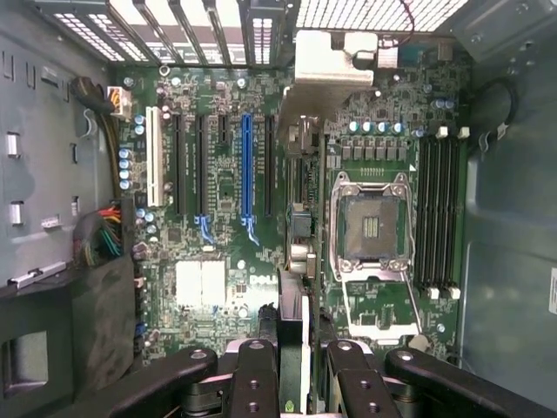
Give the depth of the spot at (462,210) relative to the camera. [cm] around 32cm
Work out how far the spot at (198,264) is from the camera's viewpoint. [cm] around 32cm
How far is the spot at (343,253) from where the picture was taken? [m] around 0.32m
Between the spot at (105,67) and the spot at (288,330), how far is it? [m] around 0.28m
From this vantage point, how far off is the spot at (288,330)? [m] around 0.13m
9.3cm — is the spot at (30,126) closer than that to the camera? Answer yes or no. no
